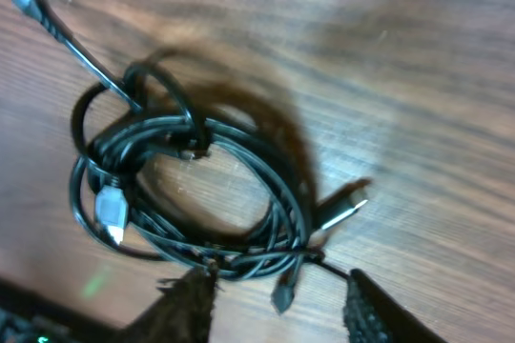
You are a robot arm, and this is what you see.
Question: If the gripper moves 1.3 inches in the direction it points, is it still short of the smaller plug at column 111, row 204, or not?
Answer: Yes

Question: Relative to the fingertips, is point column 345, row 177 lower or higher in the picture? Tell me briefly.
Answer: Point column 345, row 177 is higher in the picture.

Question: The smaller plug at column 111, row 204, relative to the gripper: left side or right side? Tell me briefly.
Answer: My answer: left.

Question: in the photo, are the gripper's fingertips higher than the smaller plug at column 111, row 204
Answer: No.

